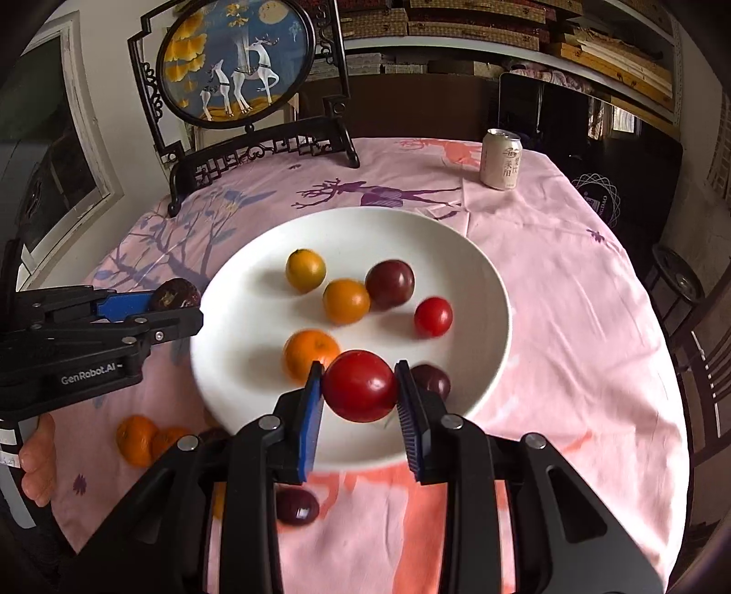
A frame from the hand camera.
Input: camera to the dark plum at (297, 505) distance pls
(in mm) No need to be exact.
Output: 122 millimetres
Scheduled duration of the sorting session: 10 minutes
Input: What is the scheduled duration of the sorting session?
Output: 10 minutes
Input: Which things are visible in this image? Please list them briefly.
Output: Two black grippers, a white plate, assorted round fruits, a can, a pink tablecloth, a framed deer picture, a window, shelves and part of a hand.
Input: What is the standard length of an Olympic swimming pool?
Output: 50 metres
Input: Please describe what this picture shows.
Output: A black gripper holds a round red fruit over a white plate of orange, red and dark fruits on a pink patterned tablecloth, while a second gripper holds a dark item at the left.
